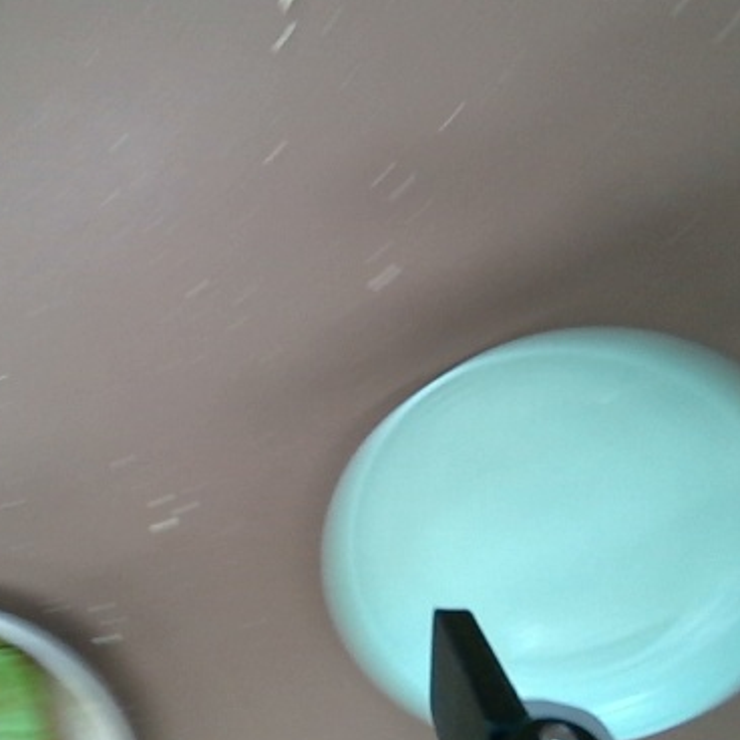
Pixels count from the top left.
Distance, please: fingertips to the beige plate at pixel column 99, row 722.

about 0.293 metres

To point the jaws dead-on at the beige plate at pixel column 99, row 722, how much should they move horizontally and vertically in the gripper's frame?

0.074 metres left; 0.169 metres down

